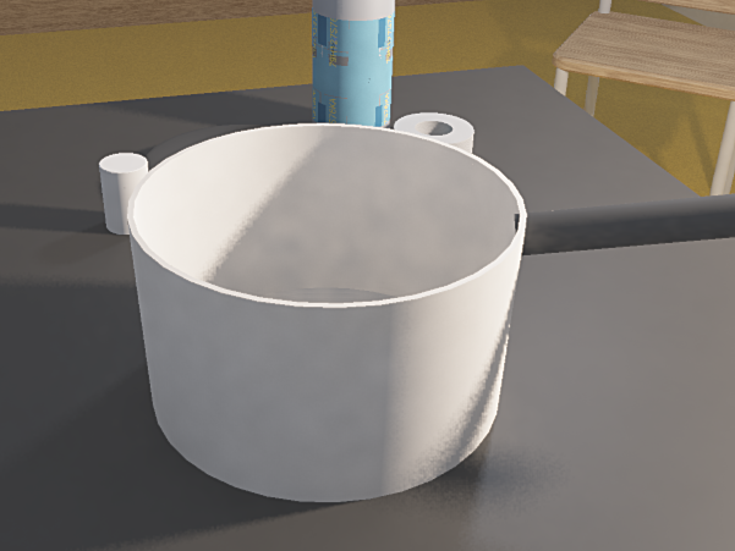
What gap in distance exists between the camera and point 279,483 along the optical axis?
1.594ft

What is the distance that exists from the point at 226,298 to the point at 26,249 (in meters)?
0.306

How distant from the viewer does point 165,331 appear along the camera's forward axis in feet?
1.563

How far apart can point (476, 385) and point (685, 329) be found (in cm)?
19.8

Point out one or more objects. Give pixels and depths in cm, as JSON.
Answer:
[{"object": "pot", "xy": [367, 241], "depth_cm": 63.1}, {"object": "cylinder", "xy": [120, 187], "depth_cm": 69.0}]

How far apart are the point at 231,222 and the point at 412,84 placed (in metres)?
0.428

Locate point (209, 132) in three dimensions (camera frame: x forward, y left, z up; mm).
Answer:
(825, 129, 117)

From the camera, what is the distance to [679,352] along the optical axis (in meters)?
0.606

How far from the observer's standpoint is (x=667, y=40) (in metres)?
2.327

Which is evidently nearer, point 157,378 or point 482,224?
point 157,378

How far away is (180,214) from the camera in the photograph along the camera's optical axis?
1.863 feet

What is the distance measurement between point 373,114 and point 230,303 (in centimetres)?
43.4

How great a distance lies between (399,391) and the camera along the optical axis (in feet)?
1.512

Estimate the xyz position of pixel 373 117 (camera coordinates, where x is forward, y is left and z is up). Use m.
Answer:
(0.842, -0.005, 0.132)

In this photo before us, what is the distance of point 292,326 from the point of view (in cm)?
43.4

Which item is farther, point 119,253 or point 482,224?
point 119,253

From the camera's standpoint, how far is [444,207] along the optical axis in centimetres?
59.3

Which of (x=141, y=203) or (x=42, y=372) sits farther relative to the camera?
(x=42, y=372)
